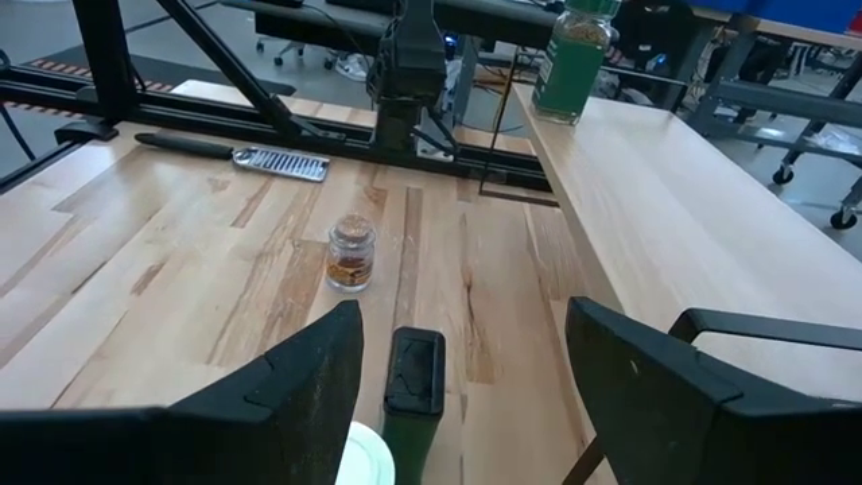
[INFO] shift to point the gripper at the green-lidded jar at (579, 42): 4.5 inches to the right; 3.3 inches up
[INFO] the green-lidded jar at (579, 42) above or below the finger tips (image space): above
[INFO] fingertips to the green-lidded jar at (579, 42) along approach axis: 12.0 inches
